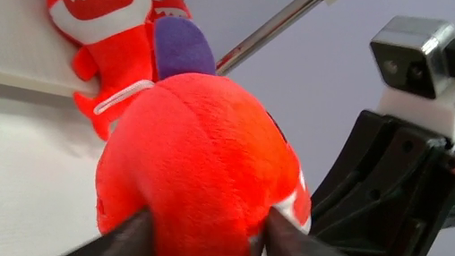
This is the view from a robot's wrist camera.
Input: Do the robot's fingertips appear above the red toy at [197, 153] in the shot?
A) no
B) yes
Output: A) no
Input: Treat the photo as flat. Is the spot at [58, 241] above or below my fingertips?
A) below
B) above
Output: A) below
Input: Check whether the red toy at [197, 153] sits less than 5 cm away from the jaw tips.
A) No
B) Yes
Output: B) Yes
